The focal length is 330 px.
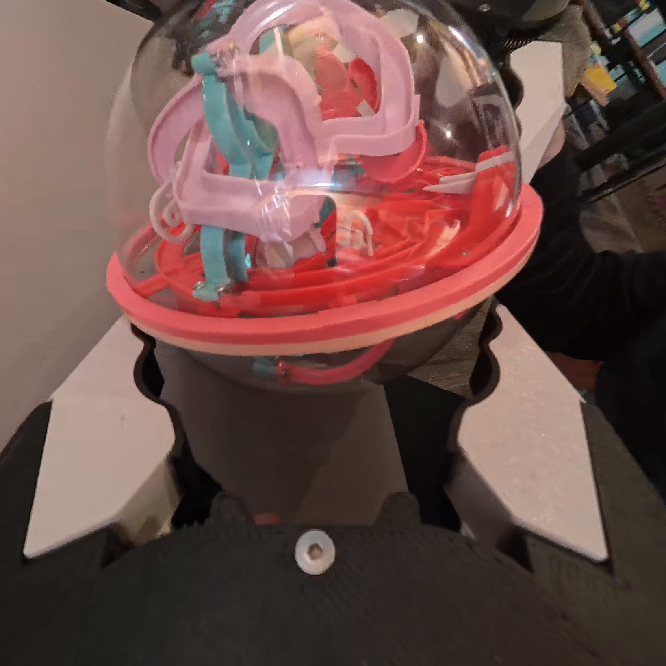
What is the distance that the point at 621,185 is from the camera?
3.596 m

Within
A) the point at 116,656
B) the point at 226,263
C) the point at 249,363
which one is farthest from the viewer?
the point at 249,363

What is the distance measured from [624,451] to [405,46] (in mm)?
104

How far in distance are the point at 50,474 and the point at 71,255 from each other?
0.494 ft

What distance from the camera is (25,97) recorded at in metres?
0.175

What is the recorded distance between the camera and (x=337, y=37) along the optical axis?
7.7 centimetres

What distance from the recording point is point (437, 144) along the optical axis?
0.271 feet

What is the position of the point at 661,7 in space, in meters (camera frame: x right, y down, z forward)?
(0.302, -0.301, 0.311)

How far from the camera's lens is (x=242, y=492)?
0.181 m

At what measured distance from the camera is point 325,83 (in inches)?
2.99

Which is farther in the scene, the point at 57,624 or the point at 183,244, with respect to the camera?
the point at 183,244

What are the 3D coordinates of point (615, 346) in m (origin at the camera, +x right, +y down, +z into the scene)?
(0.307, 0.014, 0.376)

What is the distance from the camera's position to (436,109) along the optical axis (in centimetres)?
8.2

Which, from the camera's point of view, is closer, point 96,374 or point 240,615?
point 240,615

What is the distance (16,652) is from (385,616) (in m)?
0.049

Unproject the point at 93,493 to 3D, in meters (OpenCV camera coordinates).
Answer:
(-0.044, 0.030, 0.059)

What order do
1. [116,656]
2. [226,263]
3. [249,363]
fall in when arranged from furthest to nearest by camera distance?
[249,363]
[226,263]
[116,656]

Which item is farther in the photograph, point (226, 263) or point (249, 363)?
point (249, 363)

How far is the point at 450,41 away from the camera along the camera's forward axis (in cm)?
8.3

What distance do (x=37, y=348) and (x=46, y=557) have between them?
0.137 m

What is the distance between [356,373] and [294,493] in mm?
127

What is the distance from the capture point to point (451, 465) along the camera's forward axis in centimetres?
7.1
